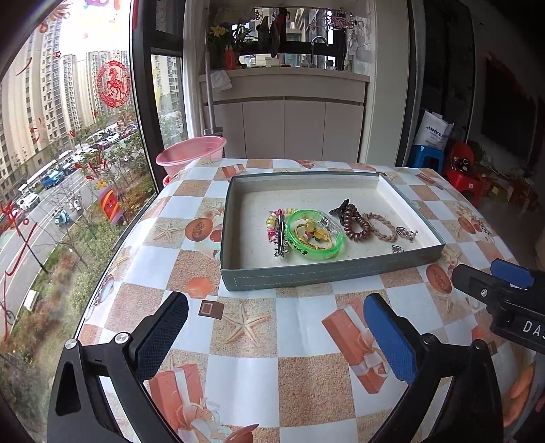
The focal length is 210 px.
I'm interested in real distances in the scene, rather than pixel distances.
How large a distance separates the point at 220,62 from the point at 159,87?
0.43 meters

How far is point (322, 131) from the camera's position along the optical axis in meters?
1.32

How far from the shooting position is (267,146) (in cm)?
140.5

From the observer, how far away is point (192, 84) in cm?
104.2

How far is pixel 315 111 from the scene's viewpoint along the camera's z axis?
1.22 metres

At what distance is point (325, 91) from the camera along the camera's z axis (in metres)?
1.12

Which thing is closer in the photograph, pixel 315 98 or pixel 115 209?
pixel 115 209

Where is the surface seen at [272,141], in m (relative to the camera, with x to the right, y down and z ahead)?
(-0.017, -0.642, 1.381)

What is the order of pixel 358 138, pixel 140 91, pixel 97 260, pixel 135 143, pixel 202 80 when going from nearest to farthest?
pixel 97 260
pixel 140 91
pixel 135 143
pixel 202 80
pixel 358 138

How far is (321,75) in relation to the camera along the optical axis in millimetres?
1041

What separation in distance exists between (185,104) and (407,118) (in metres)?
1.51

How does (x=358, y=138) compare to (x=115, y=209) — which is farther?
(x=358, y=138)

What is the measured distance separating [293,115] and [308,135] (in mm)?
180

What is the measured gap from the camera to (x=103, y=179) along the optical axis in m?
0.66

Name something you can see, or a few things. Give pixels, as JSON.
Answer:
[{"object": "shallow grey tray", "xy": [307, 273]}, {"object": "checkered tablecloth", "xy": [245, 327]}]

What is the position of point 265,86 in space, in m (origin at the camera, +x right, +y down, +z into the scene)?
(-0.062, -0.940, 1.107)

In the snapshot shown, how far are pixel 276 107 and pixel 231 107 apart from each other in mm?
297

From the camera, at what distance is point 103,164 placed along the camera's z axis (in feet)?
2.12
